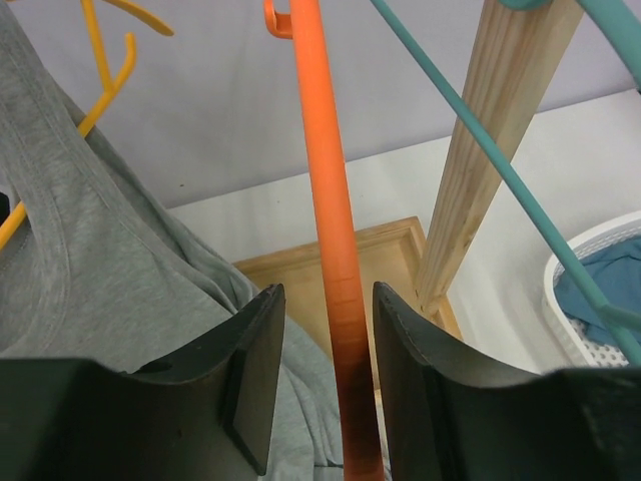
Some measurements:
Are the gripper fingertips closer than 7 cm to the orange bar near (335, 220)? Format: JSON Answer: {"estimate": true}
